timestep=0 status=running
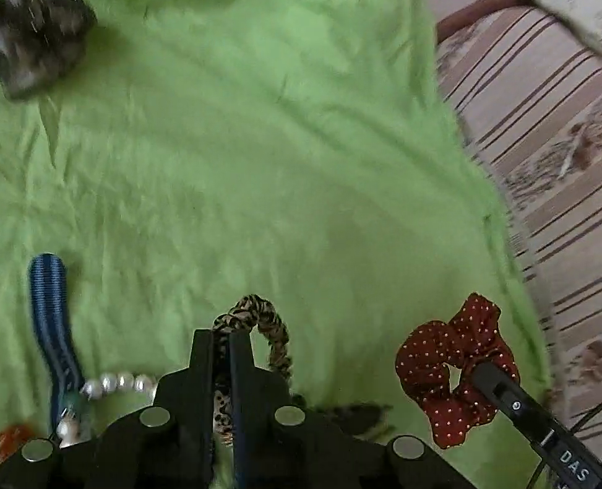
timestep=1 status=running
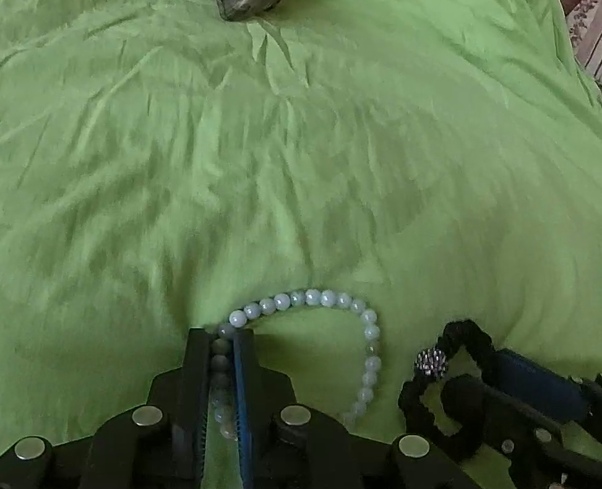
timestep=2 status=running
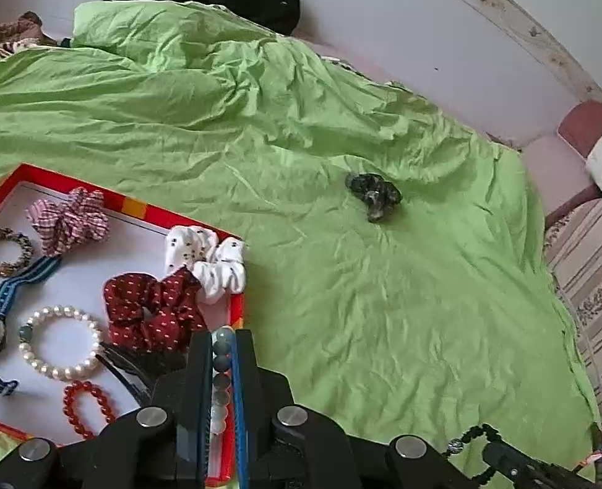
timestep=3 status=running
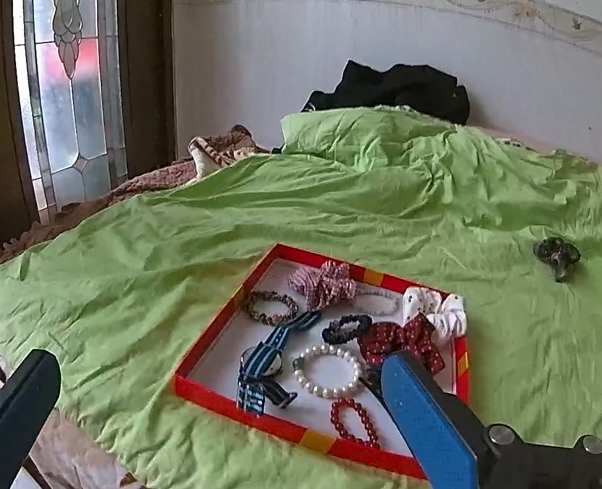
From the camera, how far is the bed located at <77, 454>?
approx. 28 centimetres
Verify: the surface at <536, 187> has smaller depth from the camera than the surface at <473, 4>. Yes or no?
yes
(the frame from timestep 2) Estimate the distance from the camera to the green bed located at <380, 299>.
approx. 51 centimetres
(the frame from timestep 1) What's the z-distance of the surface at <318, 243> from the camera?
approx. 14 centimetres
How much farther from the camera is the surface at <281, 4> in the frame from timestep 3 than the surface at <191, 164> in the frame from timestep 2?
50 centimetres
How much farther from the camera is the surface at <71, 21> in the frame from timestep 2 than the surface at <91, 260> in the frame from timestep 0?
61 centimetres
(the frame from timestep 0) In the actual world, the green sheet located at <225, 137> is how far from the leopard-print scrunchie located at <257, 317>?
approx. 19 centimetres
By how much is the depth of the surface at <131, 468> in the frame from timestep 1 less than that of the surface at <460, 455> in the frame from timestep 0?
22 centimetres
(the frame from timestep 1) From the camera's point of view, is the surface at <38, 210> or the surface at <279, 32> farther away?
the surface at <279, 32>
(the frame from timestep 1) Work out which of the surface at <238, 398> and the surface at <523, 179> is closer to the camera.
the surface at <238, 398>
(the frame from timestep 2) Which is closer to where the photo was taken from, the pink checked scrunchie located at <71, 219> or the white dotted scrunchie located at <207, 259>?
the pink checked scrunchie
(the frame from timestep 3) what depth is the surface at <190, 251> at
approx. 50 centimetres
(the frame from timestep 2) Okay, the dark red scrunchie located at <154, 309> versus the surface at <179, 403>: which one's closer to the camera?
the surface at <179, 403>
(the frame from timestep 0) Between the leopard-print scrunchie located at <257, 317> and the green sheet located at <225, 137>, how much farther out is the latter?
approx. 15 centimetres
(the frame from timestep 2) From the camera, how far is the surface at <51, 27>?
approx. 77 centimetres
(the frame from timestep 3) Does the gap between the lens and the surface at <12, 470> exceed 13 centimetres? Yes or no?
no
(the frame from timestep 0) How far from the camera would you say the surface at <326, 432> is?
approx. 7 centimetres
